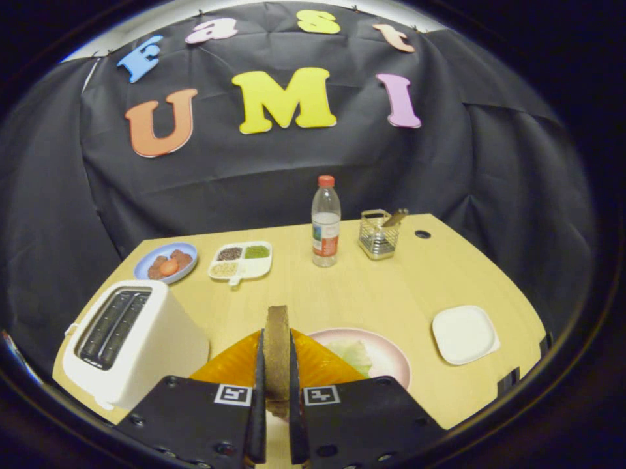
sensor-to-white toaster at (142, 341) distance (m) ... 0.122
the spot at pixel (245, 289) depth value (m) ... 0.428
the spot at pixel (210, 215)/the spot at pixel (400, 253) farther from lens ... spot at pixel (210, 215)
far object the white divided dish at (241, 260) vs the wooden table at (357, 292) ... white divided dish
